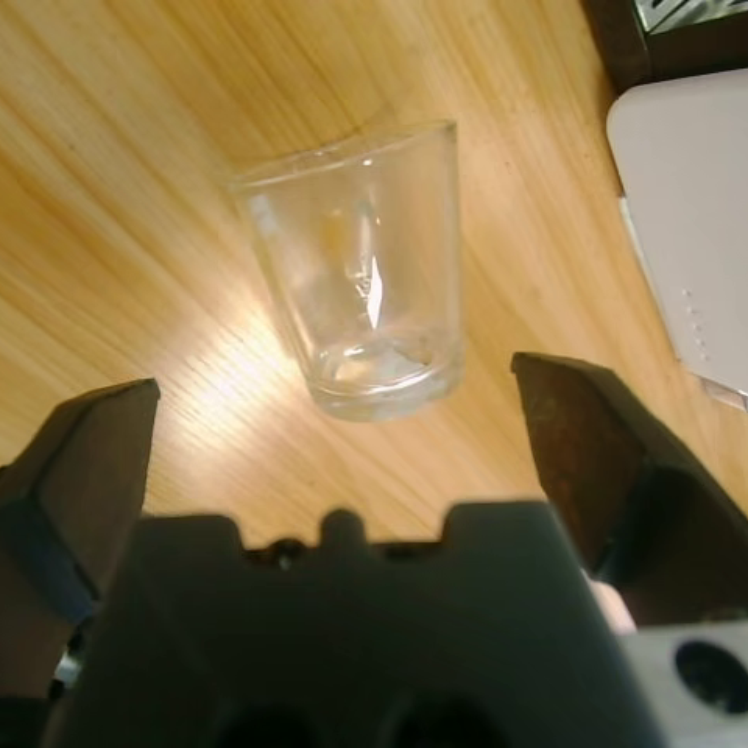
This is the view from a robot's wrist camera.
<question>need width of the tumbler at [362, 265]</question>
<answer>8.7 cm.</answer>
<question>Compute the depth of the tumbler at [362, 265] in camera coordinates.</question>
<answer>20.1 cm.</answer>
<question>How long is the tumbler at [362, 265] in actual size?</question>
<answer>12.8 cm.</answer>
